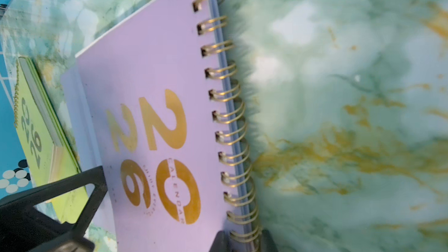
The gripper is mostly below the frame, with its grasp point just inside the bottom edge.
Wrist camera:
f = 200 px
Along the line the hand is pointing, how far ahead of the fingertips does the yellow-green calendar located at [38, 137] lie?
Roughly 0.174 metres.
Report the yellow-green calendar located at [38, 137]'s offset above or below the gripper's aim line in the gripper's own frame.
Down by 0.047 metres.
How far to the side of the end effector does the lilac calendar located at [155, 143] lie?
Left by 0.049 metres.
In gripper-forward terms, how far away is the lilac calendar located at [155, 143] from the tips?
Roughly 0.040 metres.
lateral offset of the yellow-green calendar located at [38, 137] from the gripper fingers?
Left by 0.270 metres.
